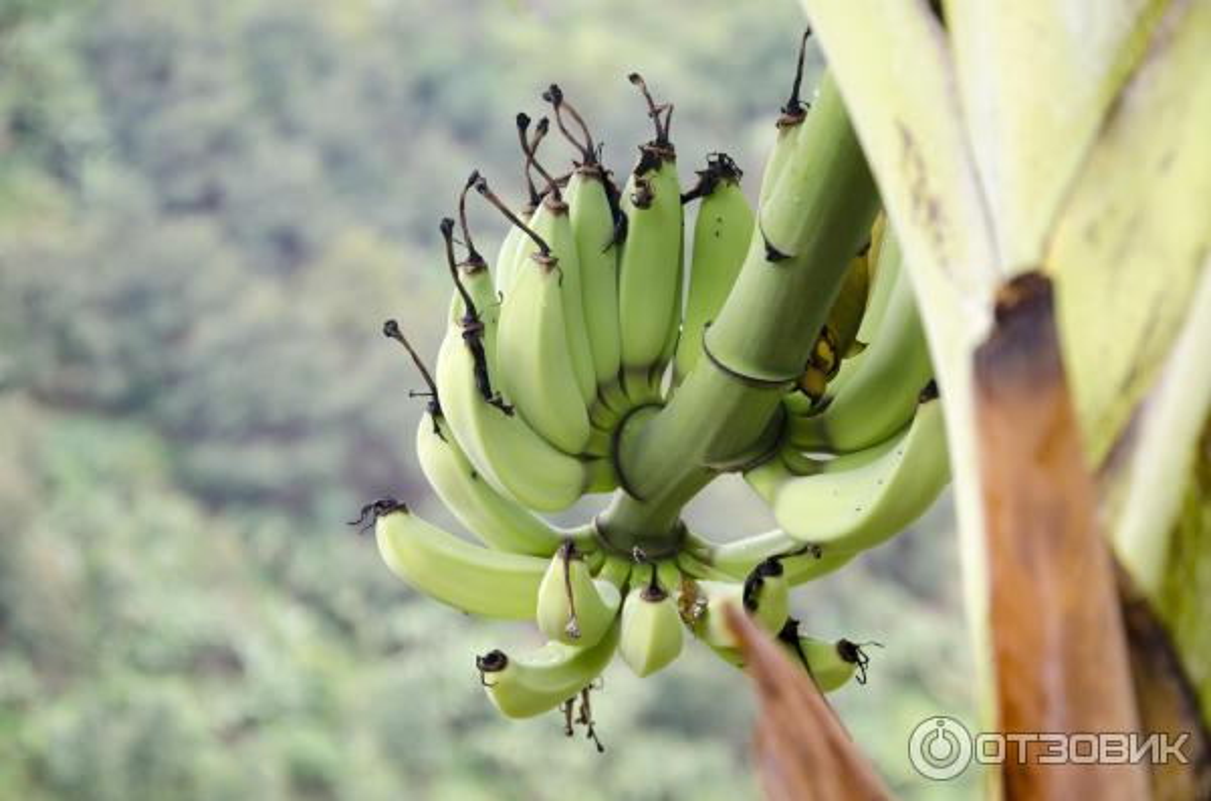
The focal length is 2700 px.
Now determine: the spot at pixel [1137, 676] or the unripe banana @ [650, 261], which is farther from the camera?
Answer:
The unripe banana @ [650, 261].
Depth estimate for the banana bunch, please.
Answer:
Around 1.43 m.
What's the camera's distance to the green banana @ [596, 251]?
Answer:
Around 1.44 m.
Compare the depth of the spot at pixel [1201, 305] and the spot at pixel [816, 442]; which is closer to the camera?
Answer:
The spot at pixel [1201, 305].
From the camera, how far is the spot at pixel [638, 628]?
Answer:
Around 1.37 m.
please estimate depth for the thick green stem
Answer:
Around 1.26 m.
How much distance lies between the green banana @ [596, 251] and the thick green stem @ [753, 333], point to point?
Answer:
Around 0.20 m.
